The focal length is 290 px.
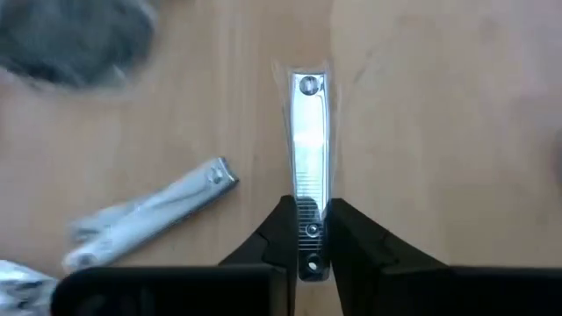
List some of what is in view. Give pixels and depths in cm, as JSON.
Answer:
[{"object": "silver clipper", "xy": [307, 167], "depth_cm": 9.8}]

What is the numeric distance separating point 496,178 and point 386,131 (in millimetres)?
65

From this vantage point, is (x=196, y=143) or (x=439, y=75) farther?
(x=439, y=75)

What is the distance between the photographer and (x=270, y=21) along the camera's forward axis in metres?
0.195

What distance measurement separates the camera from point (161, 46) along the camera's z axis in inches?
7.07

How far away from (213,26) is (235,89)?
5.5cm

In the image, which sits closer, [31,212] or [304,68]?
[31,212]

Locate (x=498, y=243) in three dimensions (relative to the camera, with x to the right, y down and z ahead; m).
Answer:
(0.108, 0.042, 0.141)

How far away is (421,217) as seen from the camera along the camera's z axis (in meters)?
0.144

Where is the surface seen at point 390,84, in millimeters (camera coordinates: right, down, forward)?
(69, -47, 179)

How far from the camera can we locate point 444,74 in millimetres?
185

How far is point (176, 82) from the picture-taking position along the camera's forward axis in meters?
0.169

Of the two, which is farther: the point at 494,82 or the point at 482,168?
the point at 494,82

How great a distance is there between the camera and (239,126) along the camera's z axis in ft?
0.522

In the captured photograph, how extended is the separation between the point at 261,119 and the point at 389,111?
0.077 meters

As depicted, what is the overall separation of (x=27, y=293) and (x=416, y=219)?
178 millimetres

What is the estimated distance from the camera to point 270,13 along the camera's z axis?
19.9 centimetres

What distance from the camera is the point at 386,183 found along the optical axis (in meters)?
0.151
